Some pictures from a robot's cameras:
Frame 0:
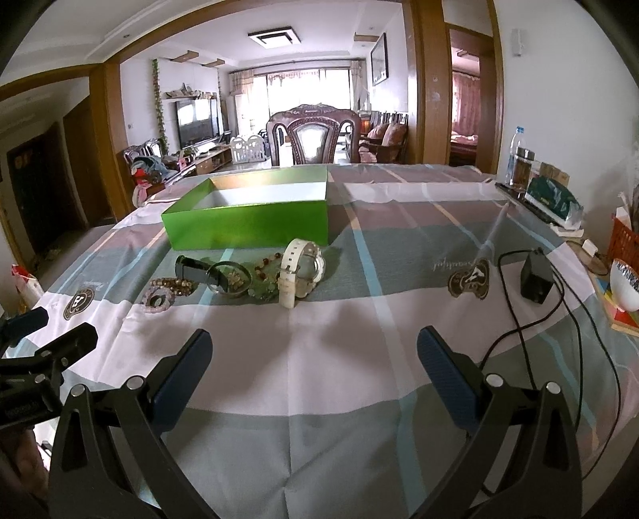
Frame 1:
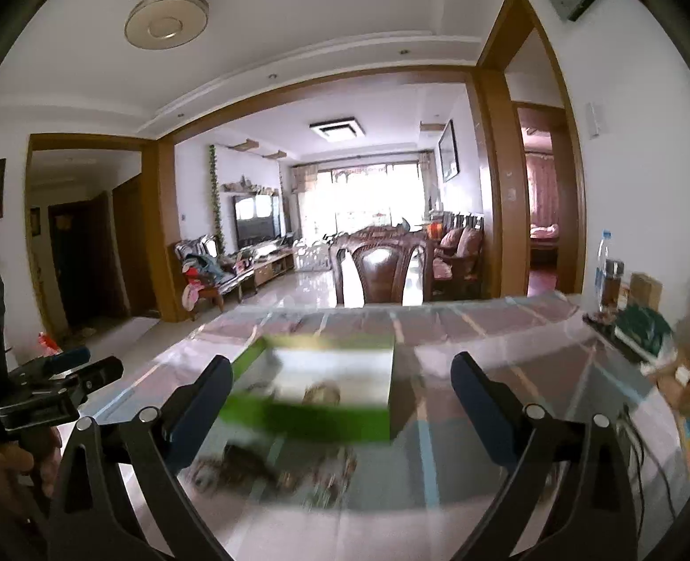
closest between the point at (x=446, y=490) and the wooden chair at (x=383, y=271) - the point at (x=446, y=490)
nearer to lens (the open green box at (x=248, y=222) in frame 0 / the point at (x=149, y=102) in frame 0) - the open green box at (x=248, y=222) in frame 0
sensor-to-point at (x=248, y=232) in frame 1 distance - 4.597 metres
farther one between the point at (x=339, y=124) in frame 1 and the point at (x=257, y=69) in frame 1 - the point at (x=339, y=124) in frame 1
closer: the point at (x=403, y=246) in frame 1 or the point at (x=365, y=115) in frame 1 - the point at (x=403, y=246) in frame 1
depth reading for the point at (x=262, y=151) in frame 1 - 4.632 metres
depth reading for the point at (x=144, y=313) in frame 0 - 0.259 metres
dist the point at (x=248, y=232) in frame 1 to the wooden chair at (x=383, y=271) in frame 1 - 4.019 metres
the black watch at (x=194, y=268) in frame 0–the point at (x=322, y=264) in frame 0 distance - 0.170 metres
